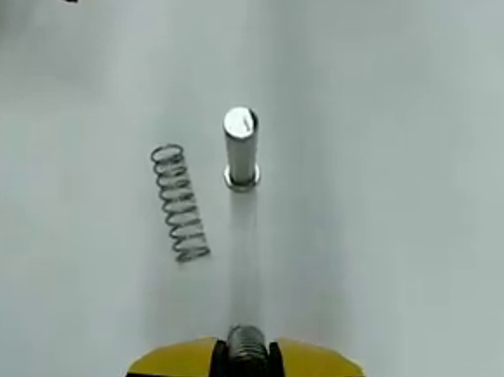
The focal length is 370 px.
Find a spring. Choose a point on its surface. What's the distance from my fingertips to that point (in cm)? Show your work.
Where the fingertips would meet: pixel (250, 351), depth ~ 12.5 cm
Spring: pixel (169, 165), depth ~ 17.7 cm
Forward = object depth - fingertip depth = 17.7 - 12.5 = 5.2 cm
Right of the fingertips ~ -3.8 cm
Down from the fingertips ~ -7.0 cm
Distance = sqrt(forward**2 + right**2 + down**2) = sqrt(5.2**2 + (-3.8)**2 + (-7.0)**2) = 9.5 cm
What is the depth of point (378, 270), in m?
0.16
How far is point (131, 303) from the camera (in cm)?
15.9
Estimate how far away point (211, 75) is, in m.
0.19
